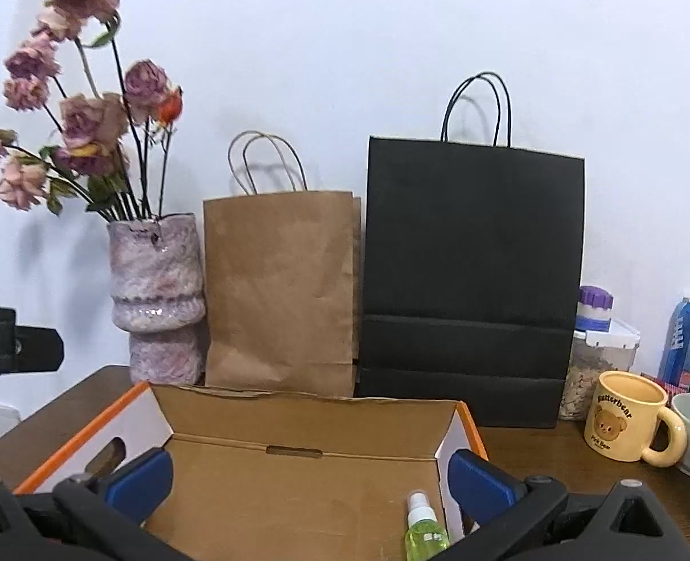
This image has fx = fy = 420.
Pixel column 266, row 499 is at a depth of 33.1 cm.
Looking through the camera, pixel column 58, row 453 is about 25.4 cm away.
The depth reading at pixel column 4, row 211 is 63.6 cm.
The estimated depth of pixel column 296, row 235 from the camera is 52.3 cm.
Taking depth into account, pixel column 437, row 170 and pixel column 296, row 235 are 18.9 cm apart.
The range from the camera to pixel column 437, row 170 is 44.7 cm.
